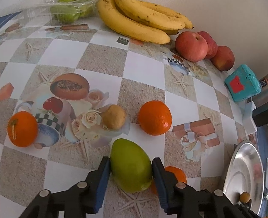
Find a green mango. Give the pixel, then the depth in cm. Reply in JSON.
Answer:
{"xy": [130, 165], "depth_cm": 9.9}

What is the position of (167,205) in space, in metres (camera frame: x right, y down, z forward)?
(0.021, 0.056, 0.059)

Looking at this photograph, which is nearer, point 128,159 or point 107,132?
point 128,159

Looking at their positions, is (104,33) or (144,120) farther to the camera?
(104,33)

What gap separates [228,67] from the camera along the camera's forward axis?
29.5cm

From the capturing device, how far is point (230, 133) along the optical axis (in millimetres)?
212

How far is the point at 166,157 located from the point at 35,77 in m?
0.20

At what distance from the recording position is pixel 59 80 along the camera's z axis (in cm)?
14.9

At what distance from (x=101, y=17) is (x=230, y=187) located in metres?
0.41

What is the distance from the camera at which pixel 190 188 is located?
0.224ft

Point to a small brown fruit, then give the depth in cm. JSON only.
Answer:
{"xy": [113, 116], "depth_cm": 12.9}

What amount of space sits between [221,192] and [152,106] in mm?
103

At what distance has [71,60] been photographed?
0.546ft

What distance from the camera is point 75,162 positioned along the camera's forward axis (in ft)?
0.38

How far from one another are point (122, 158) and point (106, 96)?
0.09 metres

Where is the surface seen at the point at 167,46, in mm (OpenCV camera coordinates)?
(76, -145, 267)

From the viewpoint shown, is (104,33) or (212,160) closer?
(212,160)

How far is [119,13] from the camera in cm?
20.6

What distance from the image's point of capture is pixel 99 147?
0.429 ft
